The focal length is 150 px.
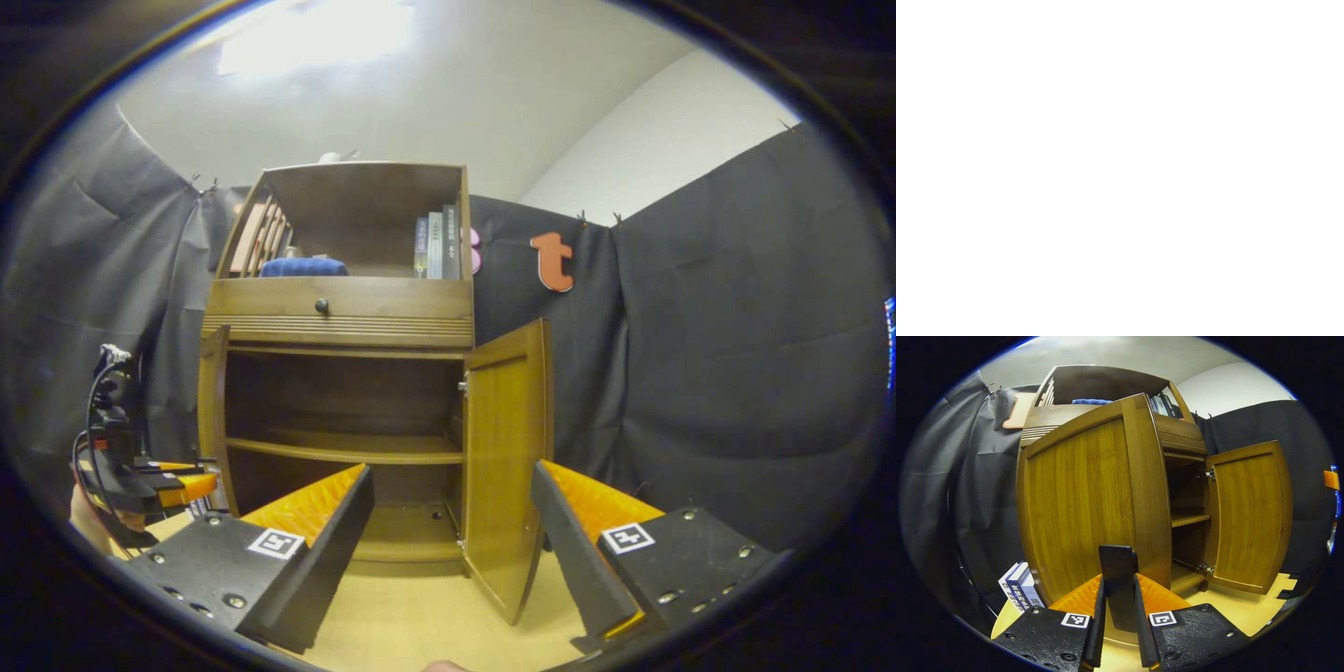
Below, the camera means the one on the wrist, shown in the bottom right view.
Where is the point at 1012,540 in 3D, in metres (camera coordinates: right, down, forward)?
(-0.487, 0.184, 0.530)

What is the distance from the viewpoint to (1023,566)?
331 mm

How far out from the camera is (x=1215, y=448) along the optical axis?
906 mm

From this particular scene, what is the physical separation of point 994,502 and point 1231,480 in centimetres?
88.3

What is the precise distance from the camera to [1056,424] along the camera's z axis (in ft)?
0.911

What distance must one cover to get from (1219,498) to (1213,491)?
0.036 m

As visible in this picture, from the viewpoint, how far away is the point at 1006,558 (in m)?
0.498

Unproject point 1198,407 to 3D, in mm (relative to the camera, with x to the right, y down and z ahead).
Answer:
(811, -1133, 1061)

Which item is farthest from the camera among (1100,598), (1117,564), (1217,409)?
(1217,409)

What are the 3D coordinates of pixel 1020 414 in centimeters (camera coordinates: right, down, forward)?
(-52.1, -54.0, 51.0)

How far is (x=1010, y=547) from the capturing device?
0.519 m

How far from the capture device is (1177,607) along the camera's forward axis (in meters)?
0.068

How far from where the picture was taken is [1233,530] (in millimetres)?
350

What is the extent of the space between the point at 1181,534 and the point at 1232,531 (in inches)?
10.82

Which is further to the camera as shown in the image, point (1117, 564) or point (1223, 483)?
point (1223, 483)

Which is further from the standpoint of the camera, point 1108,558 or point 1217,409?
point 1217,409

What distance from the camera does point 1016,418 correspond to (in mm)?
504

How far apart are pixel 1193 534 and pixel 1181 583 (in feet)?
0.729

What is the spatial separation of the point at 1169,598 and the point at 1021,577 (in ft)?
1.194

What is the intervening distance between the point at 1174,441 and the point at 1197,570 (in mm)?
557

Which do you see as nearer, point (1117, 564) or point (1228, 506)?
point (1117, 564)

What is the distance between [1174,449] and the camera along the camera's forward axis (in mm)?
381

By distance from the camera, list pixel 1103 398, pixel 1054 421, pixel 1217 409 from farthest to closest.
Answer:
1. pixel 1217 409
2. pixel 1103 398
3. pixel 1054 421
